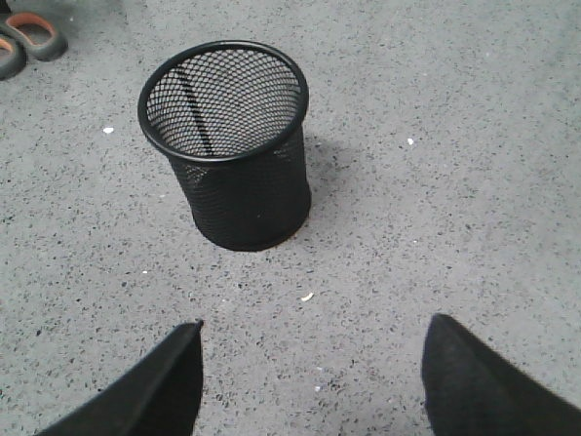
[request] My hand camera: how far up or down to the scissors from my aim?
[reply] up: 74 mm
[request] What lateral correction lines the TCP up with the scissors?
[reply] left: 258 mm
[request] If the hand keeps moving straight where it points, how far until the fingertips are level with the scissors?
[reply] about 357 mm
